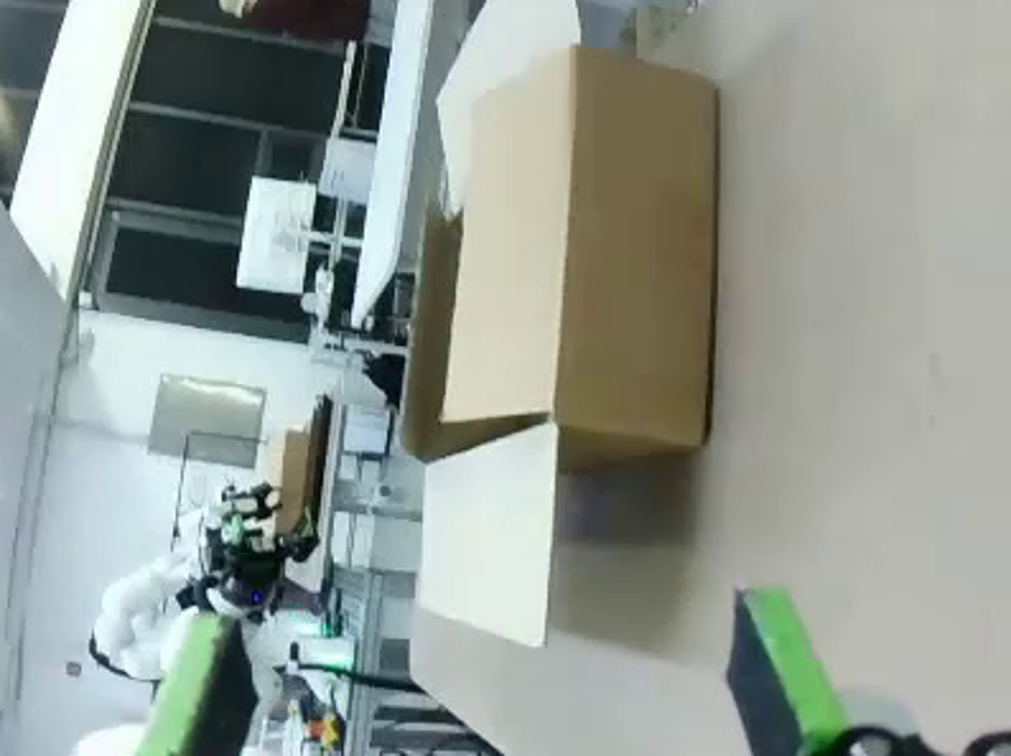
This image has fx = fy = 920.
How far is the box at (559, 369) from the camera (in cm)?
56.6
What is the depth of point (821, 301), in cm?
45.2
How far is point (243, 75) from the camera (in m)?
4.984
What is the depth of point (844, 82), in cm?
45.4
